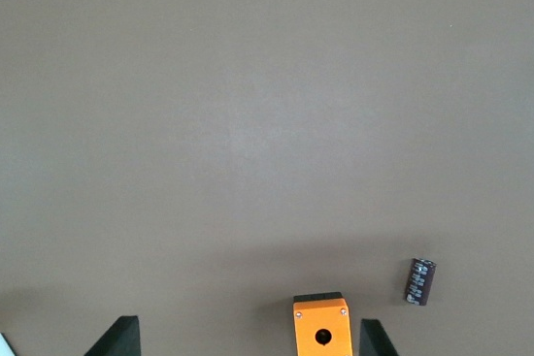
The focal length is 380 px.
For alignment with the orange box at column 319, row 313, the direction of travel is right.
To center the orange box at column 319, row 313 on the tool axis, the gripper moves 6.9 cm to the right and 14.0 cm down.
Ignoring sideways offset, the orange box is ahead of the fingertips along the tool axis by 31.8 cm.
